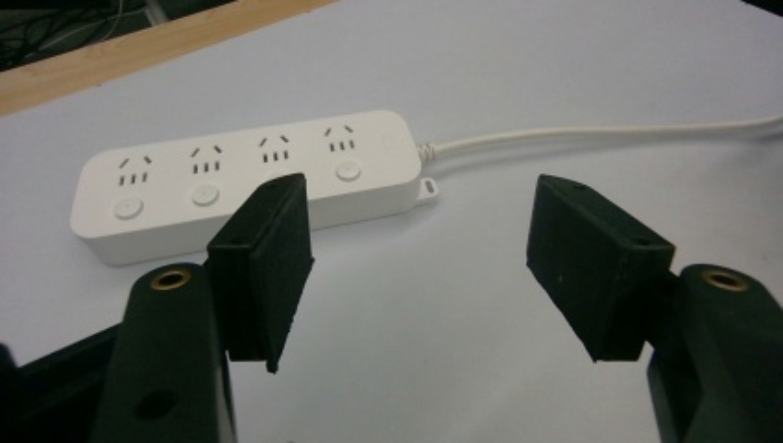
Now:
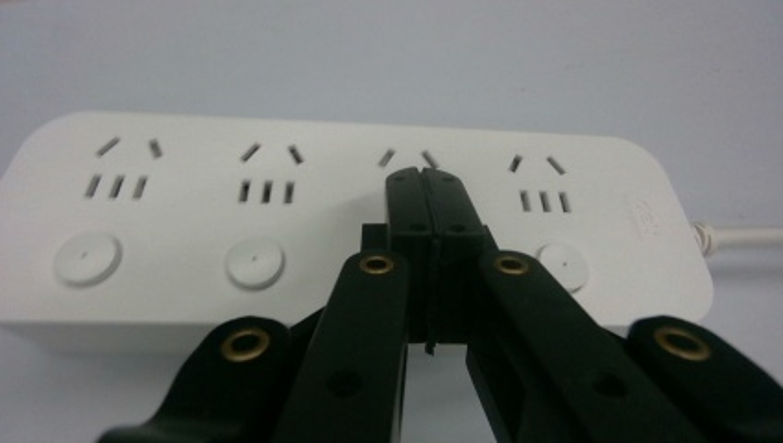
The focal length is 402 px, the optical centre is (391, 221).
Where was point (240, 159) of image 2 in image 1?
[191, 156]
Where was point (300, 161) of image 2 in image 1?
[220, 151]
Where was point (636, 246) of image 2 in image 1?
[386, 156]
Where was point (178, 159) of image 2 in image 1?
[160, 162]
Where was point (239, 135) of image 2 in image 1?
[188, 146]
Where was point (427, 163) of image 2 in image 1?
[283, 141]
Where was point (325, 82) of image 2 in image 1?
[234, 115]
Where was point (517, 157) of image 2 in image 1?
[329, 129]
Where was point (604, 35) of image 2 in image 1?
[403, 55]
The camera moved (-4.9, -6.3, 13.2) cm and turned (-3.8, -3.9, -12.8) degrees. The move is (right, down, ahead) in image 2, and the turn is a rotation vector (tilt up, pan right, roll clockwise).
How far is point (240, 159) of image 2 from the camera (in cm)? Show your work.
Match in image 1: (191, 156)
Lens distortion: small
With the camera's turn undone = (191, 156) rotated by (3.8, 3.9, 12.8) degrees = (243, 91)
Parallax in y = 91 - 159 = -68 px
Pixels from centre = 91 - 221 = -130 px
Depth = (focal length × move down - pixels from centre × move ahead) / parallax = (402 × (-6.3) - (-130) × 13.2) / (-68) = (-2532.6 - (-1716)) / (-68) = -816.6 / (-68) = 12.0 cm
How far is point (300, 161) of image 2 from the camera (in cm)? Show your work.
Match in image 1: (220, 151)
Lens distortion: small
With the camera's turn undone = (220, 151) rotated by (3.8, 3.9, 12.8) degrees = (271, 92)
Parallax in y = 92 - 161 = -69 px
Pixels from centre = 92 - 221 = -129 px
Depth = (focal length × move down - pixels from centre × move ahead) / parallax = (402 × (-6.3) - (-129) × 13.2) / (-69) = (-2532.6 - (-1702.8)) / (-69) = -829.8 / (-69) = 12.0 cm
